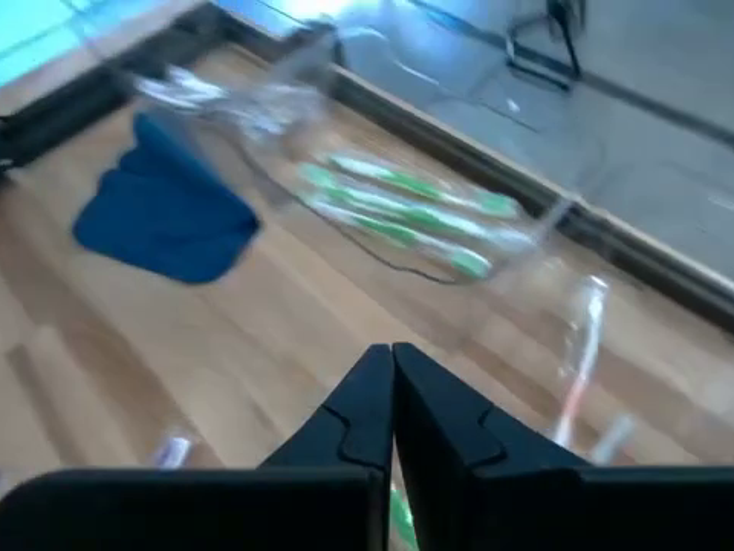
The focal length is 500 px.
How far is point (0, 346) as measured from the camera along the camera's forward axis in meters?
0.41

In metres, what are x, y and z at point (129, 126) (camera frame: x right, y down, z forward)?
(-0.273, -0.171, 0.560)

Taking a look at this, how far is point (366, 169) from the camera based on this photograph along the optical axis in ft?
1.54

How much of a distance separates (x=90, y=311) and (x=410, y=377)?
42.0 cm

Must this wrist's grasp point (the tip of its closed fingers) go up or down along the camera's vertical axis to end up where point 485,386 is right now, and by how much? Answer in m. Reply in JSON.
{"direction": "down", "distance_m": 0.060}

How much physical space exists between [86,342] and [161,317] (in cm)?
6.5

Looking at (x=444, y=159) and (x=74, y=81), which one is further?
(x=74, y=81)

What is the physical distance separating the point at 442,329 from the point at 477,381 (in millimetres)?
47

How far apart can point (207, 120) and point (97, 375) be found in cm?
28.8

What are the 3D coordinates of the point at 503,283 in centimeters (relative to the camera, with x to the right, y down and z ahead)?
(10.8, 0.7, 39.7)

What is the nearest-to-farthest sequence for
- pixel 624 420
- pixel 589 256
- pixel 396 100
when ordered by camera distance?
pixel 624 420
pixel 589 256
pixel 396 100

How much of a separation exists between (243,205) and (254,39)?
0.28 meters

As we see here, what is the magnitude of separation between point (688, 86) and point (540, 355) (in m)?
1.66

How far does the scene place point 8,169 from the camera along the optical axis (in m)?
0.52

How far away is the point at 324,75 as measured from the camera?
0.55m

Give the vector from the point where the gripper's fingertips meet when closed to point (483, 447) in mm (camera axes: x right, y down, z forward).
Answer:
(7, 3, -47)

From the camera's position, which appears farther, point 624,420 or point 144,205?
point 144,205

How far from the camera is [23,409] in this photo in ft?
1.24

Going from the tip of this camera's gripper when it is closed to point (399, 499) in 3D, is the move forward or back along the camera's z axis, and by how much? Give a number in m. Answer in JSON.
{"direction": "forward", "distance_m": 0.202}

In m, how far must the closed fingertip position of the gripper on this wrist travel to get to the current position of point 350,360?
0.27

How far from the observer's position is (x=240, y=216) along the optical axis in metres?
0.46

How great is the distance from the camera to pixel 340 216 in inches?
17.42

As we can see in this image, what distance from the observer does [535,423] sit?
33.8 cm

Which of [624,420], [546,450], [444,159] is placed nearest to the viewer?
[546,450]

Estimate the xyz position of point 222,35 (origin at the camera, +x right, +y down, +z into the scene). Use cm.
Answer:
(-18.5, -30.7, 62.7)

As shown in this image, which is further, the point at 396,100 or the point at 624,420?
the point at 396,100

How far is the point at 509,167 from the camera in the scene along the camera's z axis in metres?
0.45
